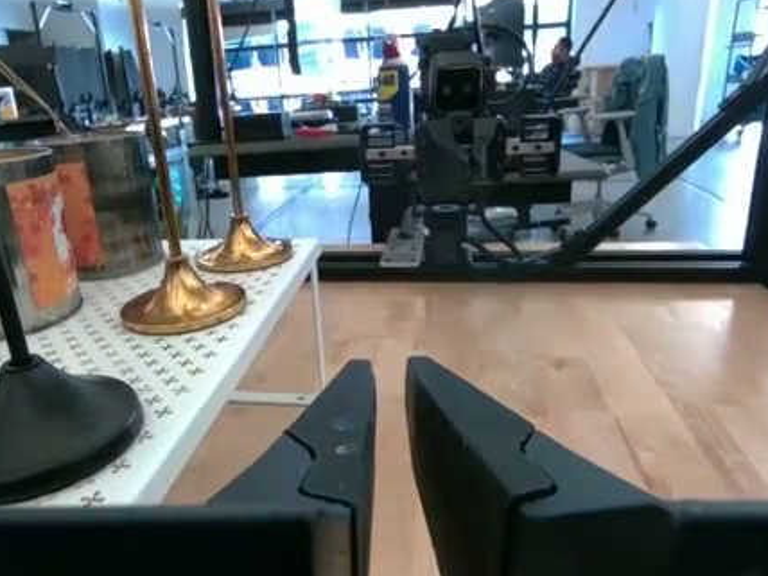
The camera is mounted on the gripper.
To center the black stemmed holder @ [51, 426] on the tool axis, the gripper moves 9.8 centimeters left and 5.1 centimeters down.
The forward offset of the black stemmed holder @ [51, 426] from the gripper's fingertips along the gripper's pointing direction is 5.8 centimeters.
The camera is separated from the gold stemmed holder @ [187, 305] by 29.0 centimeters.
